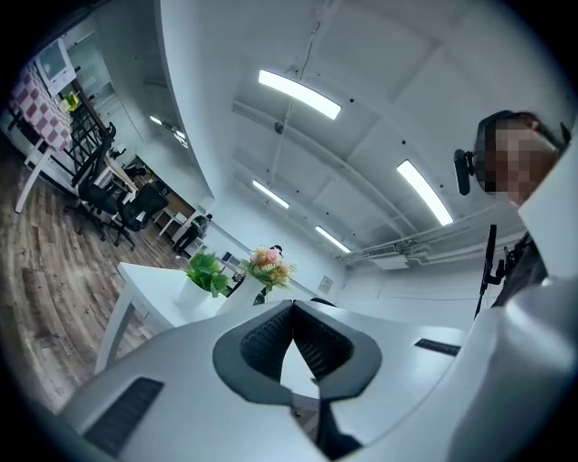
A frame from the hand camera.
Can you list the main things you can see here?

Gripper, white table, plants, office chairs, ceiling lights, people

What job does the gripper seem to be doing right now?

It's not clear, but the gripper is pointed toward the plants by the white table and may be about to handle something there.

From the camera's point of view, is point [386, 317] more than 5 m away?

No

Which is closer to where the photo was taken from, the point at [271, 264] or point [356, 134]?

The point at [271, 264]

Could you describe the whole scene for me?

A wide, tilted view shows a bright indoor room with a wood-look floor and long ceiling lights. A gripper with dark ribbed jaws fills the foreground, with greenery and pink blooms near a white table beyond it. Office chairs stand to the left, and a person wearing a device on their head is at the right.

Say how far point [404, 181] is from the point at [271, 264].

2.90 m

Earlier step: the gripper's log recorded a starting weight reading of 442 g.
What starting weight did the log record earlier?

442 g

